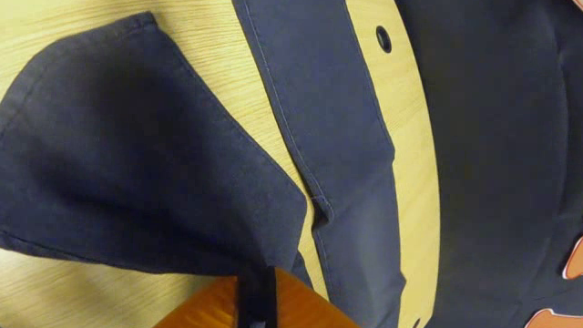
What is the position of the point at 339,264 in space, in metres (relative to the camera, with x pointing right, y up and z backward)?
(0.068, -0.157, -0.376)

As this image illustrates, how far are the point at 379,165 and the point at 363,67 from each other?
0.583ft

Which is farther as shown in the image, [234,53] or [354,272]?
[354,272]

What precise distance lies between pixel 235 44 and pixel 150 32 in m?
0.091

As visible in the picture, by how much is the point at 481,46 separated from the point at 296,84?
478mm

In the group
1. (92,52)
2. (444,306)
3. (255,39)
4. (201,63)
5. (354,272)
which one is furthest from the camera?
(444,306)

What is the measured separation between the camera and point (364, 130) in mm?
424

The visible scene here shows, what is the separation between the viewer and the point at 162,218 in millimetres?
196

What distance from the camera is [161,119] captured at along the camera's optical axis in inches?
8.31

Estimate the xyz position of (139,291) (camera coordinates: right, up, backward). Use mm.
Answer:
(-119, -120, -192)

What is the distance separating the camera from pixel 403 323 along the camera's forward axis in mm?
643

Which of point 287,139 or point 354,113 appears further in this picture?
point 354,113

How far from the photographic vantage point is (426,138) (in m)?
0.652

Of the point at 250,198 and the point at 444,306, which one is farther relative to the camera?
the point at 444,306

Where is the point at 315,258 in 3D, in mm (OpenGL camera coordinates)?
(32, -134, -348)

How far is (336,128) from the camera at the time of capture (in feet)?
1.228

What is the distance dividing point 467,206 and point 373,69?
0.497 m

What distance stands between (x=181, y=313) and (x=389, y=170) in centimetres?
44.7

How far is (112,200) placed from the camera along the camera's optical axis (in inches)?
6.71

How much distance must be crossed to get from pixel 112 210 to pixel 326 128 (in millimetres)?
266

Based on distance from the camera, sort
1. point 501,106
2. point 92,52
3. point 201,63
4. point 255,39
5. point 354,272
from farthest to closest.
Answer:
point 501,106 > point 354,272 > point 255,39 > point 201,63 > point 92,52

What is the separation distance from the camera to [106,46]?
170 millimetres

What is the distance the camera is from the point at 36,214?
131 mm
